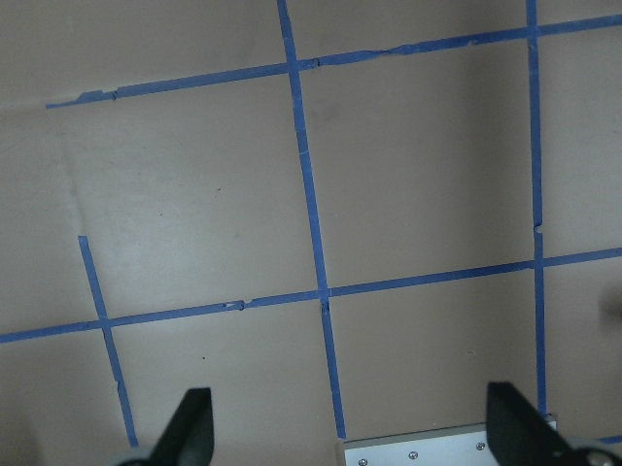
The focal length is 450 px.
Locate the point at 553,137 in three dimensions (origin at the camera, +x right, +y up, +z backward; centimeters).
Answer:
(24.7, 9.9, -46.4)

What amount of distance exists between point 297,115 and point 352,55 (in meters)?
0.078

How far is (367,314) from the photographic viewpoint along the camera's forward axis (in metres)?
0.506

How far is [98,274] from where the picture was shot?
0.490m

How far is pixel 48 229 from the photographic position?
0.478m

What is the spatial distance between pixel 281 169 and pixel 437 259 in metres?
0.195

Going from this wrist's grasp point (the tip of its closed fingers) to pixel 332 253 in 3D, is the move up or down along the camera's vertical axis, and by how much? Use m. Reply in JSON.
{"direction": "up", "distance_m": 0.035}

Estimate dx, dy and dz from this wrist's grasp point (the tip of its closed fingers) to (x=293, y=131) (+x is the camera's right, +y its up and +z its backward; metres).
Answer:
(-0.031, 0.161, -0.299)

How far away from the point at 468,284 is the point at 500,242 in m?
0.057

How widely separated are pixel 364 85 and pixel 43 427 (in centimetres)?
53.6

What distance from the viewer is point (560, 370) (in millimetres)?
525

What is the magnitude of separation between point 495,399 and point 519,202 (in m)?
0.388

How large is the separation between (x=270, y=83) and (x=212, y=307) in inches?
9.70

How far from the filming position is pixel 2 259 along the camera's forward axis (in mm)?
484

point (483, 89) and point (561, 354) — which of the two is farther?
point (561, 354)

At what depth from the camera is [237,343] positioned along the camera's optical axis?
1.678ft

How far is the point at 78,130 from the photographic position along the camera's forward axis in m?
0.455

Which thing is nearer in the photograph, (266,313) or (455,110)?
(455,110)

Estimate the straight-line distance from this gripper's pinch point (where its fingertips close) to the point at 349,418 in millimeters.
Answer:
410

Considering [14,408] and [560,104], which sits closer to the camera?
[560,104]

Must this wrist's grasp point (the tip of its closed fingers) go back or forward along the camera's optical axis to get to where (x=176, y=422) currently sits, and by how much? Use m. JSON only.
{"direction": "back", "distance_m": 0.037}

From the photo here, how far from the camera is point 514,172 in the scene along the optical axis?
1.547 ft

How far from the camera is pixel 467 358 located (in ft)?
1.706

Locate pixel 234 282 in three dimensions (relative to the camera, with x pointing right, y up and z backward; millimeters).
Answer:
(-86, -54, -494)

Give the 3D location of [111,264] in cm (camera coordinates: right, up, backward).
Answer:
(-21.8, -3.4, -48.8)
